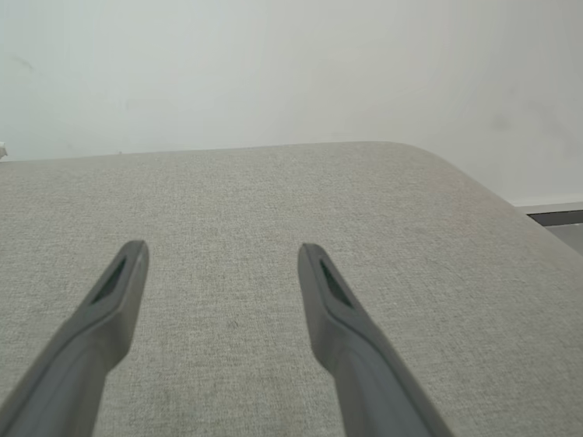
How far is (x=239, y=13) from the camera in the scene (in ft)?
1.976

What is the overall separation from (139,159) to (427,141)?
0.617 m

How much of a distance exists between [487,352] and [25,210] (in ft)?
1.124

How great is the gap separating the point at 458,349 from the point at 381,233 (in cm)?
10.5

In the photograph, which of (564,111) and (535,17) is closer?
(535,17)

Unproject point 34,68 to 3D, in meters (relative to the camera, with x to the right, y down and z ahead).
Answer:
(-0.424, -0.249, 0.564)

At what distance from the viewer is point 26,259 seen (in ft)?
0.787

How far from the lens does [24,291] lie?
21.8 cm

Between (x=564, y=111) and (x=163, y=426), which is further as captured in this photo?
(x=564, y=111)

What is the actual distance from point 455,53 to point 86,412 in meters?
0.821

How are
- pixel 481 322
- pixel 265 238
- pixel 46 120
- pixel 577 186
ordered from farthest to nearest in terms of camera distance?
pixel 577 186 > pixel 46 120 > pixel 265 238 > pixel 481 322

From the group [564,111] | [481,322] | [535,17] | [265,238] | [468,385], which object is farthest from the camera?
[564,111]

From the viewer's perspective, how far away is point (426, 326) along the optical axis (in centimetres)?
23.8

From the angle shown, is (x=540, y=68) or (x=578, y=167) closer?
(x=540, y=68)

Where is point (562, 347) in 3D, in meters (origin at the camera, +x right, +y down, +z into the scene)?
(0.151, 0.072, 0.243)

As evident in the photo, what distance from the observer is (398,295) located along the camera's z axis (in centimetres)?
25.6

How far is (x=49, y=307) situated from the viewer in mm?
210

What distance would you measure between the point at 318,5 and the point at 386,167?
1.164 ft

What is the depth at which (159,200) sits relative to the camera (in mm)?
320

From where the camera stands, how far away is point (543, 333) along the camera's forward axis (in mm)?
249

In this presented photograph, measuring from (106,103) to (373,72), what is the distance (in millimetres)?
483

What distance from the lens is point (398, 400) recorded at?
0.227ft

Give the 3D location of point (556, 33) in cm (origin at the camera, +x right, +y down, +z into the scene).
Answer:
(49.0, -34.6, 76.6)
